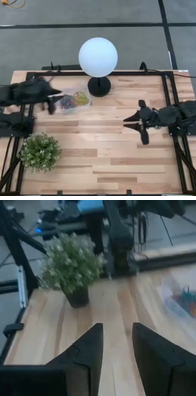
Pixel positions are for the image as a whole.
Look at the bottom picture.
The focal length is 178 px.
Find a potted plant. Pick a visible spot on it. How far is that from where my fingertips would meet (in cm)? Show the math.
Where the fingertips would meet: pixel (118, 329), depth ≈ 10.9 cm
Potted plant: pixel (71, 262), depth ≈ 44.1 cm
Forward = object depth - fingertip depth = 44.1 - 10.9 = 33.2 cm
Right of the fingertips ≈ -8.6 cm
Down from the fingertips ≈ -10.8 cm
Straight-line distance = √(forward² + right² + down²) = √(33.2² + (-8.6)² + (-10.8)²) = 36.0 cm
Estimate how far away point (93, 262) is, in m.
0.48
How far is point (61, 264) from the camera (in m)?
0.44
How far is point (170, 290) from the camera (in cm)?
57.9
